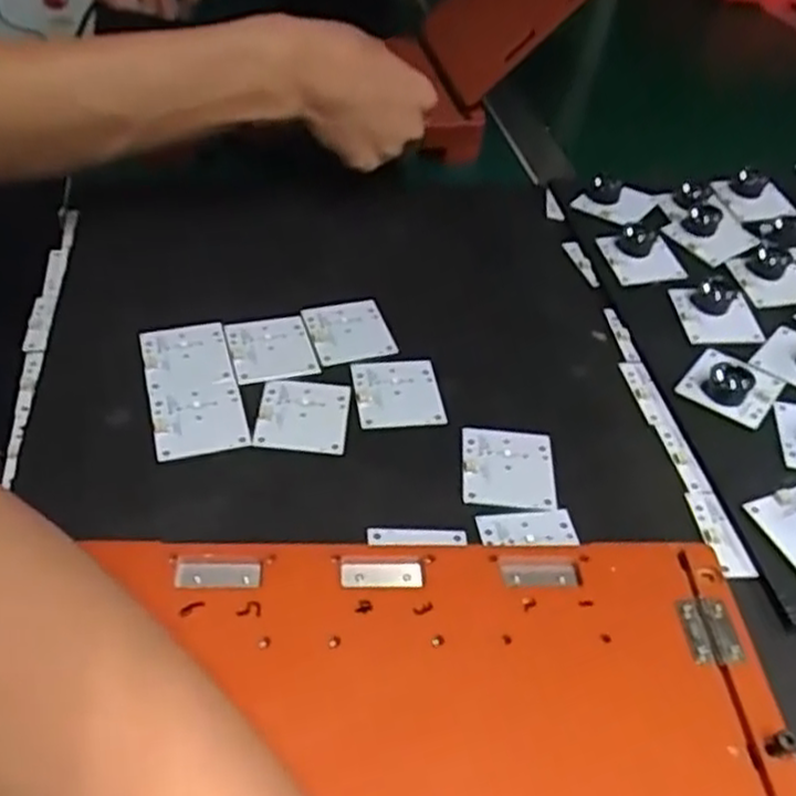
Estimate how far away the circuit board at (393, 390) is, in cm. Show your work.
Edge pixels: (354, 395), (441, 395)
True span ≈ 4.6 cm
Apparent span = 441 - 354 = 87 px
Focal length ≈ 800 px
Depth = focal length * true span / apparent span = 800 * 4.6 / 87 = 42.3 cm
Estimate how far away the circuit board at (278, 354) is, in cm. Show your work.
Edge pixels: (231, 356), (311, 343)
True span ≈ 4.5 cm
Apparent span = sqrt((311 - 231)^2 + (356 - 343)^2) = 81 px
Depth = focal length * true span / apparent span = 800 * 4.5 / 81 = 44.4 cm
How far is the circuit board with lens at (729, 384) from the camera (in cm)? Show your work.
Edge pixels: (689, 370), (771, 408)
True span ≈ 4.9 cm
Apparent span = sqrt((771 - 689)^2 + (408 - 370)^2) = 90 px
Depth = focal length * true span / apparent span = 800 * 4.9 / 90 = 43.6 cm
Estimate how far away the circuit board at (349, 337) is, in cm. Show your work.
Edge pixels: (311, 340), (387, 326)
True span ≈ 4.4 cm
Apparent span = sqrt((387 - 311)^2 + (340 - 326)^2) = 77 px
Depth = focal length * true span / apparent span = 800 * 4.4 / 77 = 45.7 cm
